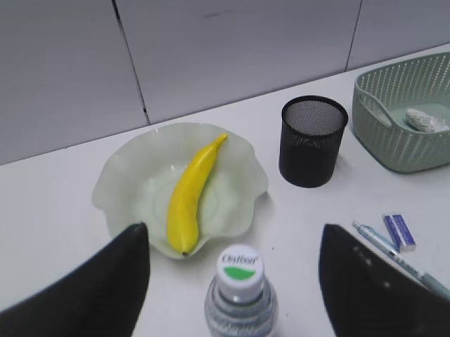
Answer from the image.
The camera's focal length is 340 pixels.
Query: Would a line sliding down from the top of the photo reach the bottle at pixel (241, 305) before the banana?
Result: no
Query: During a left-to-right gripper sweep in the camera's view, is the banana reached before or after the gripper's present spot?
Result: before
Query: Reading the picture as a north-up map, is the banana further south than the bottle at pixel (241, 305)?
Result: no
